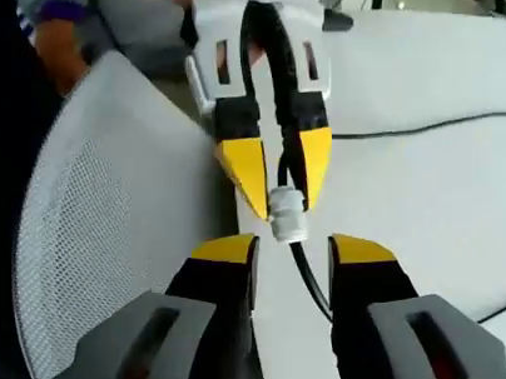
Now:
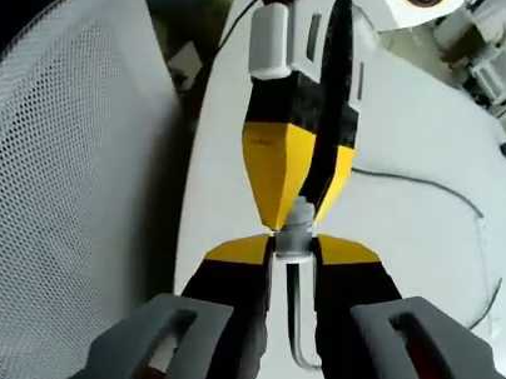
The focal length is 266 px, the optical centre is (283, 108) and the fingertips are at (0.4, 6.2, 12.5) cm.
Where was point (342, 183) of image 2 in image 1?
[324, 163]
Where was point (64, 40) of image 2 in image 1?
[81, 136]
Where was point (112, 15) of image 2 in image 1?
[115, 96]
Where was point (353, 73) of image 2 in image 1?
[297, 59]
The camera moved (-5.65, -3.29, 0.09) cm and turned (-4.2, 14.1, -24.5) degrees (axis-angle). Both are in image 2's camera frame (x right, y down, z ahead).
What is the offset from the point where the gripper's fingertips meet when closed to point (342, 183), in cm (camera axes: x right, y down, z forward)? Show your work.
Match in image 1: (324, 163)
Lens distortion: small
With the camera's turn undone = (324, 163) rotated by (4.2, -14.1, 24.5) degrees = (238, 142)
Shift in x = 238 - 342 = -104 px
Pixels from centre = 238 - 283 = -45 px
Depth = (focal length * move right - pixels from centre * move ahead) / shift = (266 * (-5.65) - (-45) * 0.09) / (-104) = (-1502.9 - (-4.05)) / (-104) = -1498.85 / (-104) = 14.4 cm
Right of the camera: about 3.4 cm
Down from the camera: about 4.2 cm
Offset = (right, down, depth) - fingertips = (3.4, 4.2, 14.4) - (0.4, 6.2, 12.5) = (3.0, -2.0, 1.9) cm
Between the fingers? no
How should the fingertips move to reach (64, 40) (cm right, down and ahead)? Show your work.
Match in image 1: (81, 136)
Lens distortion: large, but it has little effect on this depth
With the camera's turn undone = (81, 136) rotated by (4.2, -14.1, 24.5) degrees = (-36, -5)
Shift in x = -36 - 64 = -100 px
Pixels from centre = -36 - 283 = -319 px
Depth = (focal length * move right - pixels from centre * move ahead) / shift = (266 * (-5.65) - (-319) * 0.09) / (-100) = (-1502.9 - (-28.71)) / (-100) = -1474.19 / (-100) = 14.7 cm
Right of the camera: about -16.7 cm
Down from the camera: about -5.2 cm
Offset = (right, down, depth) - fingertips = (-16.7, -5.2, 14.7) - (0.4, 6.2, 12.5) = (-17.1, -11.4, 2.2) cm
Between the fingers? no
